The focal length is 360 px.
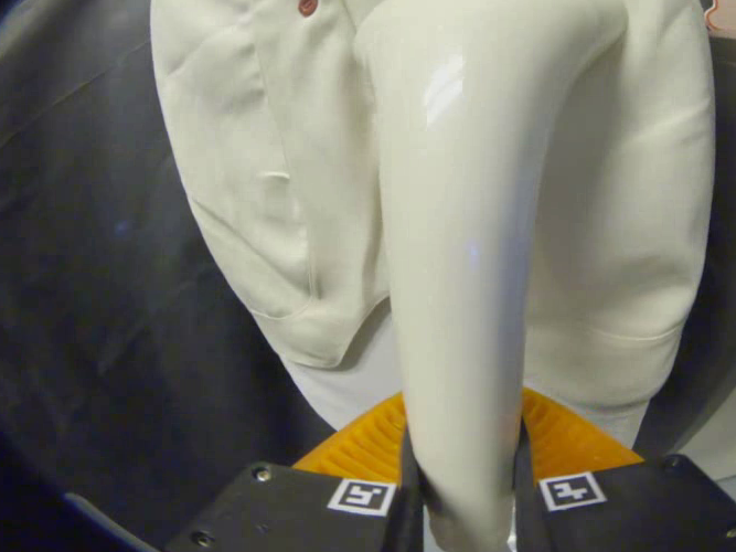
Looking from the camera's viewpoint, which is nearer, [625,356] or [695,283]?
[695,283]

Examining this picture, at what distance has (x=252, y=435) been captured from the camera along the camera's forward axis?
1.745 feet

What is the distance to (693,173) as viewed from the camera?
9.3 cm

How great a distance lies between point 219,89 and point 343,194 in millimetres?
130

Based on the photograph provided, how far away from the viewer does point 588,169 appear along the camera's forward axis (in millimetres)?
115

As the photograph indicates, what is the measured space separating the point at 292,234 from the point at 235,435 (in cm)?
46.8

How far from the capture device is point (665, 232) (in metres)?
0.109

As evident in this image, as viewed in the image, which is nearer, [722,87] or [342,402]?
[722,87]

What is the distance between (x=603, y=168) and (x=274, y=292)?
252mm

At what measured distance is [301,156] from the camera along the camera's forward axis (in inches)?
7.67

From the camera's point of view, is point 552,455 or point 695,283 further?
point 695,283

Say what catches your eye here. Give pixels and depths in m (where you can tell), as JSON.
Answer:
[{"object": "cream buttoned shirt", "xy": [242, 107], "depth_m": 0.201}, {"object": "steamer", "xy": [473, 195]}]

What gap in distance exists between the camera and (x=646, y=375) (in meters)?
0.145

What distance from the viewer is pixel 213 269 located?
0.475 m

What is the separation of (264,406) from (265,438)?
7.5 centimetres

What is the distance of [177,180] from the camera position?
1.393 ft

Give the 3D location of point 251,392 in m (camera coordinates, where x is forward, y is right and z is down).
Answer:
(0.525, -0.194, 0.207)

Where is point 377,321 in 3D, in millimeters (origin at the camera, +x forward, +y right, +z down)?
(241, 6, 35)
